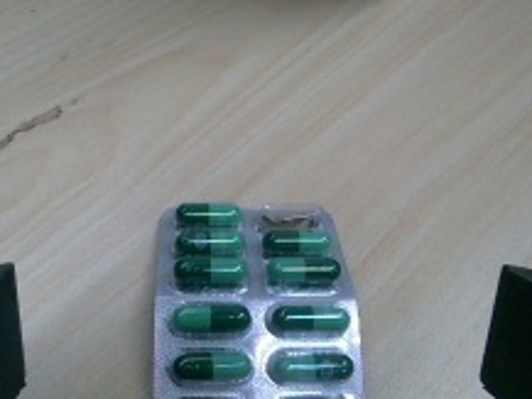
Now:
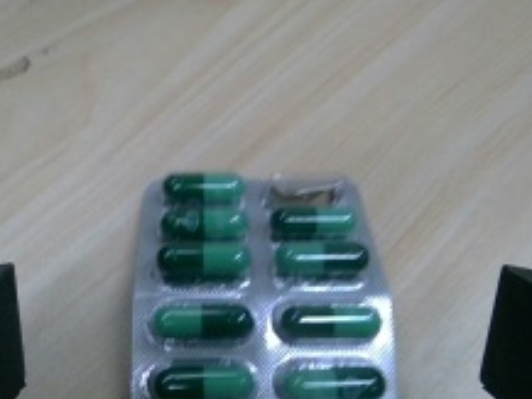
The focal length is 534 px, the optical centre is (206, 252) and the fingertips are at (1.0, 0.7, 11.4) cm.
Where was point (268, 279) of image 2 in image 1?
[261, 287]
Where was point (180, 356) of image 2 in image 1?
[193, 346]
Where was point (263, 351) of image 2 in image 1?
[258, 342]
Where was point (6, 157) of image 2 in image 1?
[44, 188]
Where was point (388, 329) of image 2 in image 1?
[355, 325]
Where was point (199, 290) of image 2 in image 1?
[207, 294]
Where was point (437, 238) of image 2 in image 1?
[396, 257]
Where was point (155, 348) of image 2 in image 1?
[173, 340]
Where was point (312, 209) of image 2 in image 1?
[296, 232]
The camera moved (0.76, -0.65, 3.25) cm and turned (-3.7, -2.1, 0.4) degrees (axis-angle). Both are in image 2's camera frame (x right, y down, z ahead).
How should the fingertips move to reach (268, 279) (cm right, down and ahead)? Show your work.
Same point in image 1: (261, 287)
Lens distortion: small
Corrected for the turn = (261, 287) rotated by (3.7, 2.1, -0.4) degrees = (281, 252)
Parallax in y = 252 - 279 = -27 px
Pixels from centre = 252 - 252 = 0 px
Depth = (focal length * move down - pixels from centre * move ahead) / parallax = (534 * (-0.65) - 0 * 3.25) / (-27) = (-347.1 - 0) / (-27) = -347.1 / (-27) = 12.9 cm
Right of the camera = (x - centre x) * depth / focal length = (268 - 206) * 12.9 / 534 = 1.5 cm
Down from the camera = (y - centre y) * depth / focal length = (279 - 252) * 12.9 / 534 = 0.7 cm
From the fingertips = (right, down, depth) - fingertips = (1.5, 0.7, 12.9) - (1.0, 0.7, 11.4) = (0.5, 0.0, 1.5) cm
If I closed now, would that point be between the fingertips? no
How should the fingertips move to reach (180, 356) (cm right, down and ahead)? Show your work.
Same point in image 1: (193, 346)
Lens distortion: small
Corrected for the turn = (193, 346) rotated by (3.7, 2.1, -0.4) degrees = (213, 311)
Parallax in y = 311 - 356 = -45 px
Pixels from centre = 311 - 252 = 59 px
Depth = (focal length * move down - pixels from centre * move ahead) / parallax = (534 * (-0.65) - 59 * 3.25) / (-45) = (-347.1 - 191.75) / (-45) = -538.85 / (-45) = 12.0 cm
Right of the camera = (x - centre x) * depth / focal length = (180 - 206) * 12.0 / 534 = -0.6 cm
Down from the camera = (y - centre y) * depth / focal length = (356 - 252) * 12.0 / 534 = 2.3 cm
From the fingertips = (right, down, depth) - fingertips = (-0.6, 2.3, 12.0) - (1.0, 0.7, 11.4) = (-1.6, 1.6, 0.6) cm
If I closed now, would that point be between the fingertips? maybe
